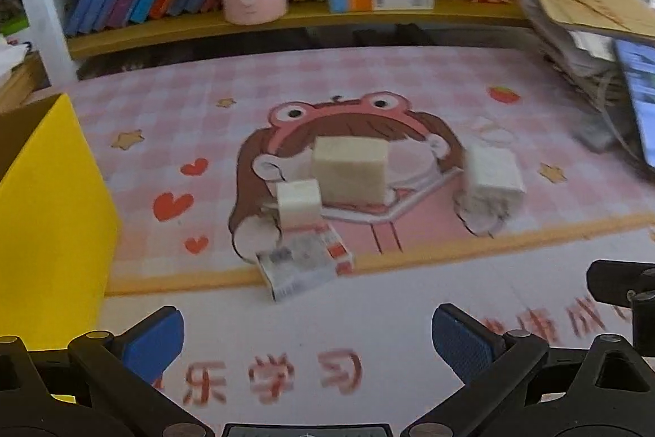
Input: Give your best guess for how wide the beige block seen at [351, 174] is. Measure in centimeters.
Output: 5 centimeters
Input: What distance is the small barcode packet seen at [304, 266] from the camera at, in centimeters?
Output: 25 centimeters
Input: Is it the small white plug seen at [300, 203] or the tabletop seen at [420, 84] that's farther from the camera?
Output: the tabletop
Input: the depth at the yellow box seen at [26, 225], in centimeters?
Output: 17 centimeters
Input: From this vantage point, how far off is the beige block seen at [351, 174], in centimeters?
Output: 29 centimeters
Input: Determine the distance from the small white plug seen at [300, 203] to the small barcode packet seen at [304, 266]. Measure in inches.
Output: 2 inches
